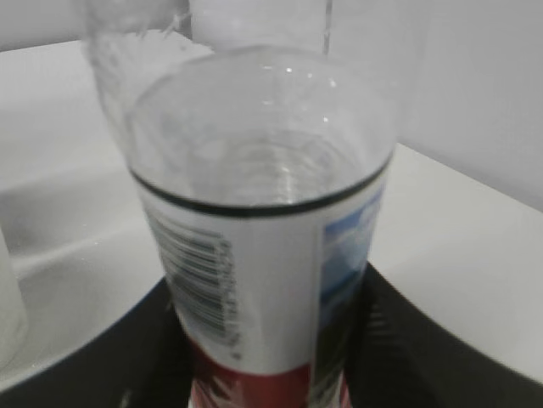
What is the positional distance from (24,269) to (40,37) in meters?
0.567

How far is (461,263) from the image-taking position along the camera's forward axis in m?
0.242

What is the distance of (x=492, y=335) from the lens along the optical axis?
0.198m

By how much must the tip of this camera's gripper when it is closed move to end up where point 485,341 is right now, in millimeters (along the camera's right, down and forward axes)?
(100, 45, 74)

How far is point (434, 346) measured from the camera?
0.073 metres

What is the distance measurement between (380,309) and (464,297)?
0.158 meters

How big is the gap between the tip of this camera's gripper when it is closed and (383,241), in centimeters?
15.5

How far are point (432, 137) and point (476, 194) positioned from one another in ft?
0.234

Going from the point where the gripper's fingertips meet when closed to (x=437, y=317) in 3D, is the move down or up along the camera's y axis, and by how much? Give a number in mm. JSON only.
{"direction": "down", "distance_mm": 38}

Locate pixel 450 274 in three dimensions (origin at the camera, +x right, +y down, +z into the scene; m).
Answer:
(0.099, 0.048, 0.234)

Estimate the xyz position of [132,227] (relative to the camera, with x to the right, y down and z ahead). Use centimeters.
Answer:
(-9.2, 2.5, 27.2)

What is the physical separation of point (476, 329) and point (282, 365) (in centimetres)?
15.7

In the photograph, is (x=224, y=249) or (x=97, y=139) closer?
(x=224, y=249)

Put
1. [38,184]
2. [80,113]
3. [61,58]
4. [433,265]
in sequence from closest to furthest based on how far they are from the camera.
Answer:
1. [433,265]
2. [38,184]
3. [80,113]
4. [61,58]

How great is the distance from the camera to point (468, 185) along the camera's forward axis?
0.319 m

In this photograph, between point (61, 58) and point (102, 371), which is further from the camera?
point (61, 58)

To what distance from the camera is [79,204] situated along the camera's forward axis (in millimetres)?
296

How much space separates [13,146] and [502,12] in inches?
16.10

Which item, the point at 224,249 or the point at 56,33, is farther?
the point at 56,33

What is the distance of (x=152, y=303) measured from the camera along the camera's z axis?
0.290 feet

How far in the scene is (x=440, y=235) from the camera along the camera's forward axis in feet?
0.868

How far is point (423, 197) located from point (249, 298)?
0.844ft

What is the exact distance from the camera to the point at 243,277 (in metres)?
0.070

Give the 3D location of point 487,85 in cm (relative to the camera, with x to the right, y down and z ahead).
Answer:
(15.7, -7.6, 30.9)

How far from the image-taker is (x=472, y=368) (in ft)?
0.214

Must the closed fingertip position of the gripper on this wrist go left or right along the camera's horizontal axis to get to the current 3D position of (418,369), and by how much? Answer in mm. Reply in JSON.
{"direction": "right", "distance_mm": 24}

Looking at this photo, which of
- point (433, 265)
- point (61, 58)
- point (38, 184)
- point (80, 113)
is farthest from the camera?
point (61, 58)
